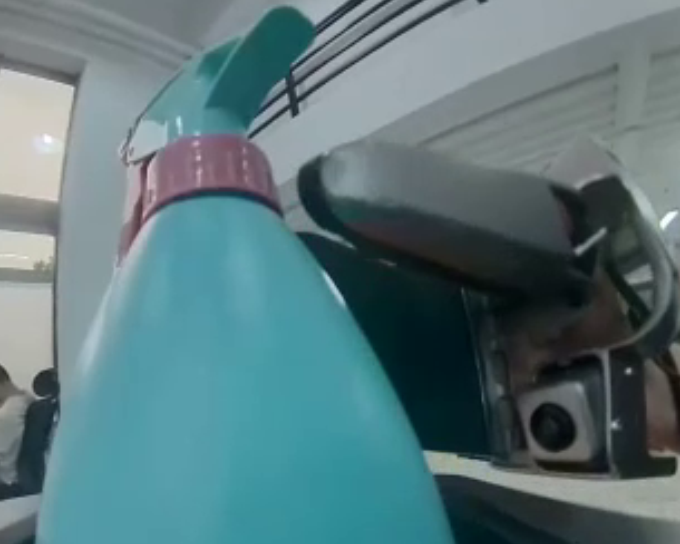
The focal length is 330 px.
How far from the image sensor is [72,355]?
6.509ft

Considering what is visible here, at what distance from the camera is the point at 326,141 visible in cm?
210.8

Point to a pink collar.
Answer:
(199, 177)

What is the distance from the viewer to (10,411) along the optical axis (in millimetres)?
1172

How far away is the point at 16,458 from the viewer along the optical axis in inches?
42.52
